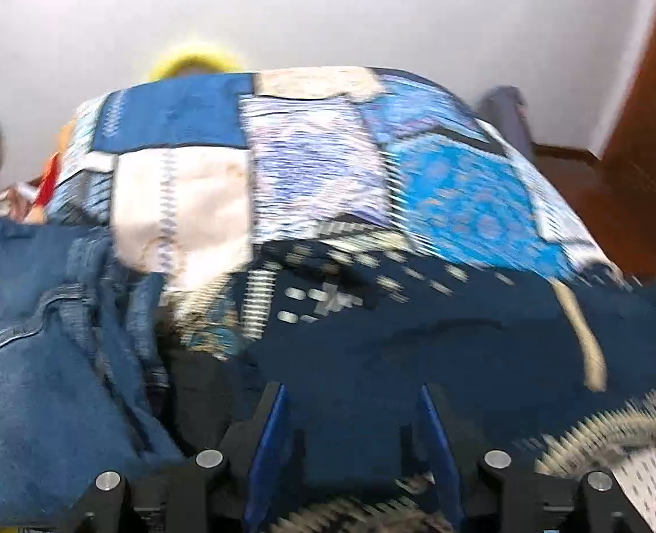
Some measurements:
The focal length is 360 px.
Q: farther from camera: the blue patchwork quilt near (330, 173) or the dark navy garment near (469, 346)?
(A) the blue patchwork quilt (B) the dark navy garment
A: A
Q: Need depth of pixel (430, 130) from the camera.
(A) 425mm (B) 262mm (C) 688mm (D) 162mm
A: A
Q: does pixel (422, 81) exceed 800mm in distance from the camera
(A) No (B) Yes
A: A
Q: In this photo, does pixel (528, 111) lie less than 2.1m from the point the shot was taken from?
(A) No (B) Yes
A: B
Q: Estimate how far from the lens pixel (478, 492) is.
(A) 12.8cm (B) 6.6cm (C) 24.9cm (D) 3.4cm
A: B
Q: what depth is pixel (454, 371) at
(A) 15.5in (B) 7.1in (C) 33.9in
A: B
